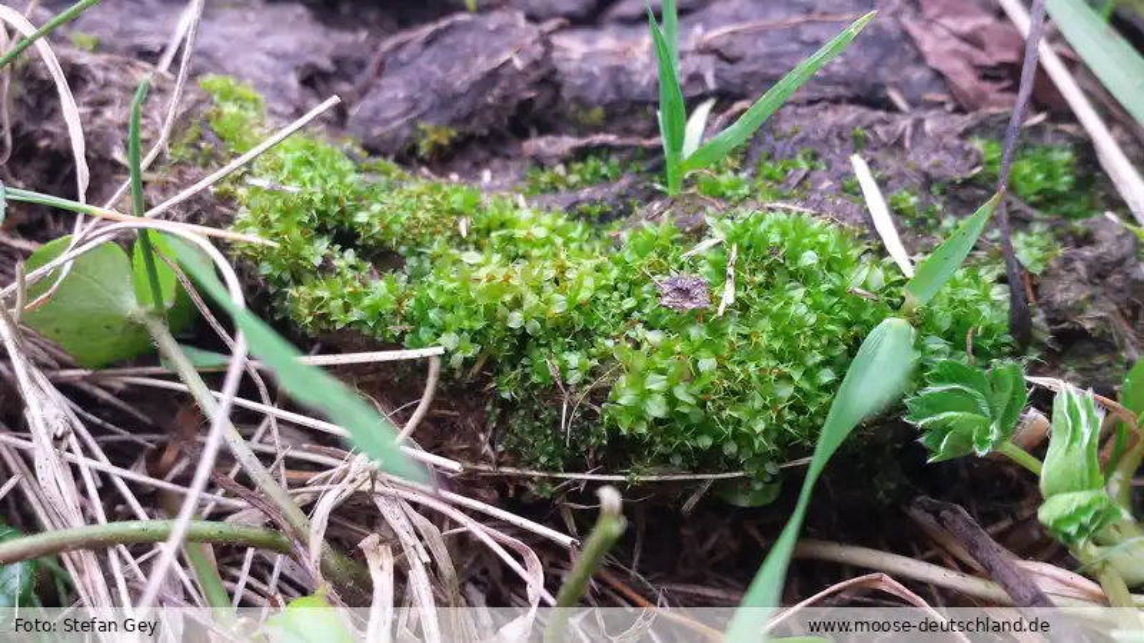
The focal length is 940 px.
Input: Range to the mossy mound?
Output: 130 mm.
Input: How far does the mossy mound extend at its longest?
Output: 106 mm.
